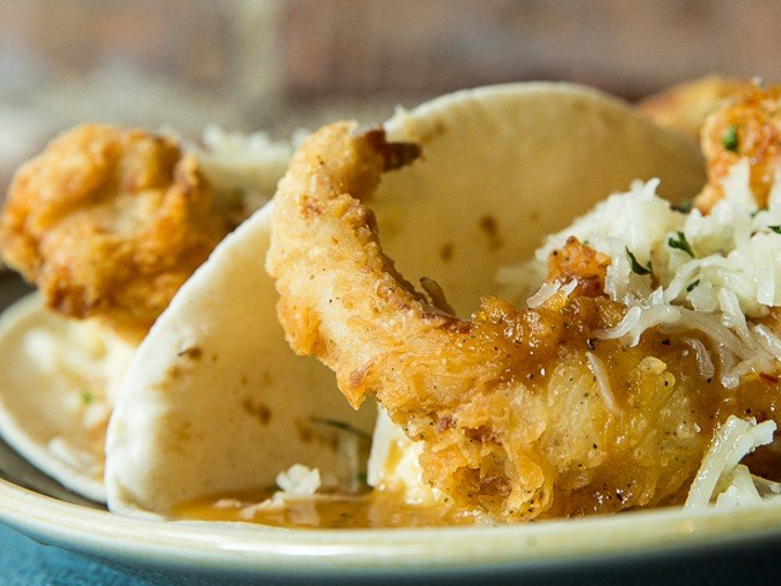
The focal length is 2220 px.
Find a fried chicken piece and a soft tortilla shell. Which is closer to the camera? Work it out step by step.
Fried chicken piece: at (595, 381), depth ≈ 35.1 cm
Soft tortilla shell: at (427, 225), depth ≈ 40.7 cm
Depths: 35.1 < 40.7
Closer: fried chicken piece
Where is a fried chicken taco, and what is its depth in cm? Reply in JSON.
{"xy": [550, 318], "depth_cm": 35.2}
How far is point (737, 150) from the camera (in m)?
0.40
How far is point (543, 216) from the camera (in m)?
0.42
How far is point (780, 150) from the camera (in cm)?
40.0
